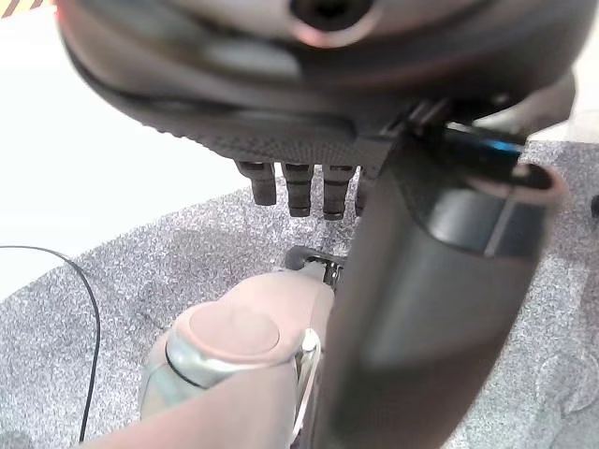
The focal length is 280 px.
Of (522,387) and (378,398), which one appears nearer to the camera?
(378,398)

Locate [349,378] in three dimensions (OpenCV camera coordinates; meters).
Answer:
(0.010, 0.038, 0.076)

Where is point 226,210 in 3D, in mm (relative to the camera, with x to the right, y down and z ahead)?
(-158, -45, 528)

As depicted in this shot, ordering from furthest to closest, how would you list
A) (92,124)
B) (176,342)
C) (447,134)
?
(92,124) → (176,342) → (447,134)

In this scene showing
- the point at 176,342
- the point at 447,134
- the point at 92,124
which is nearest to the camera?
the point at 447,134

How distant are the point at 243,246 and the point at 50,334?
398 millimetres

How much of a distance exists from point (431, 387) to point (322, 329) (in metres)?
0.190

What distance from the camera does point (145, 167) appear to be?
52.5 centimetres

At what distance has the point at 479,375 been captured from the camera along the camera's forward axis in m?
0.068

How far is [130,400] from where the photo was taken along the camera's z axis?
0.535 meters

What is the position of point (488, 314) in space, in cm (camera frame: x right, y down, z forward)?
(3.6, 1.6, 5.9)

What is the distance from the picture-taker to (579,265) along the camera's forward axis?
52.5cm

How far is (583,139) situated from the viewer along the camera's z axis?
0.515 meters

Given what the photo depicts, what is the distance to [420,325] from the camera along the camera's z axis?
2.43 inches

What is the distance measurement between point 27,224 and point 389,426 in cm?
71.3

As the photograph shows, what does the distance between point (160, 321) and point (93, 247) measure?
0.184 metres

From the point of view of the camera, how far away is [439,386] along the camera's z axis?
0.221 feet

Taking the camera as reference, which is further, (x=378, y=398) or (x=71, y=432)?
(x=71, y=432)

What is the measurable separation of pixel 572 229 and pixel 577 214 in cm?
2.9

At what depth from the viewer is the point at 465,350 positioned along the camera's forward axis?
0.063m

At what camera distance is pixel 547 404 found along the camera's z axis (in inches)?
20.98

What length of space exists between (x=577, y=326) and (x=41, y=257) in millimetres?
1003

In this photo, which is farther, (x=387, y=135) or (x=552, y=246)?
(x=552, y=246)
